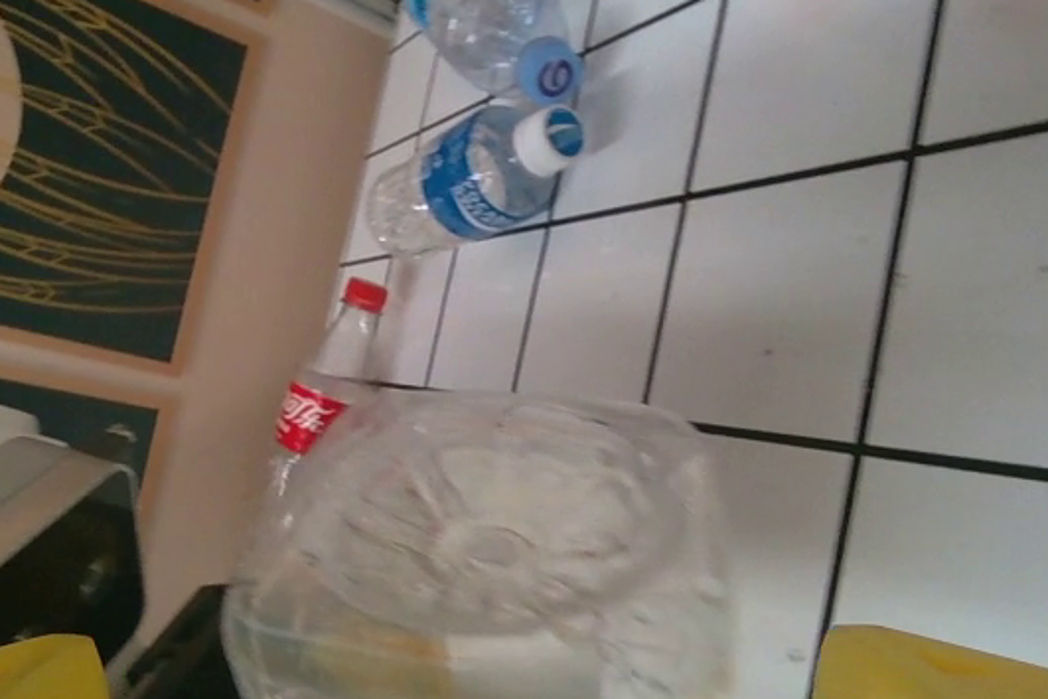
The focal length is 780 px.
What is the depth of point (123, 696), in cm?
16.9
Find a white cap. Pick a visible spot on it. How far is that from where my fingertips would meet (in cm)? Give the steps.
Where the fingertips would meet: at (458, 673), depth ≈ 9.3 cm
White cap: at (549, 135), depth ≈ 37.5 cm
Ahead = object depth - fingertip depth = 37.5 - 9.3 = 28.2 cm
Right of the fingertips ≈ 5.0 cm
Down from the fingertips ≈ -15.5 cm
Straight-line distance = √(ahead² + right² + down²) = √(28.2² + 5.0² + (-15.5)²) = 32.6 cm
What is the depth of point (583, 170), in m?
0.41
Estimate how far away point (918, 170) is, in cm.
25.3
